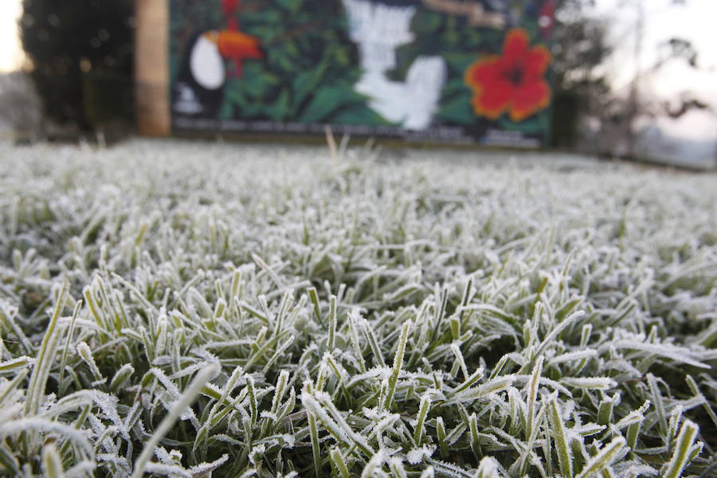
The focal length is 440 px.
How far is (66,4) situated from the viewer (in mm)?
7984

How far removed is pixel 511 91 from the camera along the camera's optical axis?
28.4ft

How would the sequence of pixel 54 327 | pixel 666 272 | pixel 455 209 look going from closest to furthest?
1. pixel 54 327
2. pixel 666 272
3. pixel 455 209

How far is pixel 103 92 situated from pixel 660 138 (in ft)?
61.2

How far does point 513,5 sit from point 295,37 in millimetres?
4264

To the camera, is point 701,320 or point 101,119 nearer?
point 701,320

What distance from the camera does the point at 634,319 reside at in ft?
3.77

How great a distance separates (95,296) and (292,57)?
7724 mm

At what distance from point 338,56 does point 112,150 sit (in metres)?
5.00

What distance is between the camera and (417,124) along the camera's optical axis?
27.7 ft

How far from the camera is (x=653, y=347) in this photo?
36.0 inches

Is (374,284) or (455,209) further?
(455,209)

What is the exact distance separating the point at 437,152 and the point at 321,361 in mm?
7427

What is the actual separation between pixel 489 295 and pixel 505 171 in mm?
2423

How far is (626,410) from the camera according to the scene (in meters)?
0.89

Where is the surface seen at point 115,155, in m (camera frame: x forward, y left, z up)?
(3.33, 1.85, 0.64)

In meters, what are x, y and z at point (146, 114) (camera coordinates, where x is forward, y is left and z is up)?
(7.99, 3.88, 2.29)

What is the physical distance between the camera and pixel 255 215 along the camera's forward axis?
172 cm

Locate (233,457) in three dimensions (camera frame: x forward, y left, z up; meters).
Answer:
(0.77, 0.22, -0.39)

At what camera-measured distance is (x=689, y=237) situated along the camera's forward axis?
71.0 inches

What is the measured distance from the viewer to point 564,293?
1.06 metres

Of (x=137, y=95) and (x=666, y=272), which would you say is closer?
(x=666, y=272)

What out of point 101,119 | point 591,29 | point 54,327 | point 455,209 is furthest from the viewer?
point 591,29
